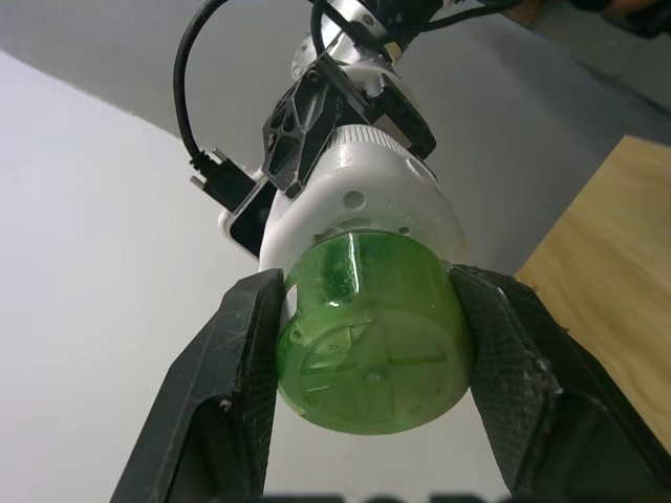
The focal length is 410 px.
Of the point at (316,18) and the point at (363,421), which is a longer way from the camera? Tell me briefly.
Probably the point at (316,18).
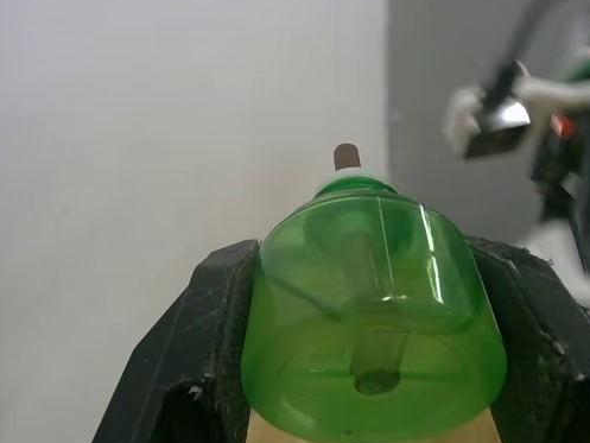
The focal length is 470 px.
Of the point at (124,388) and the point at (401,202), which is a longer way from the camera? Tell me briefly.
Probably the point at (401,202).
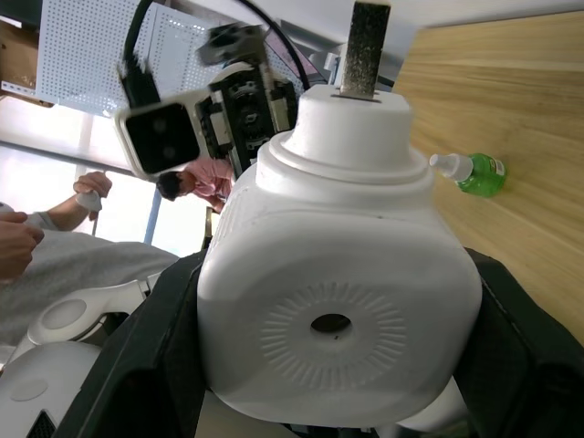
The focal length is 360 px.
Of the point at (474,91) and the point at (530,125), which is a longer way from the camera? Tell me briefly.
Probably the point at (474,91).
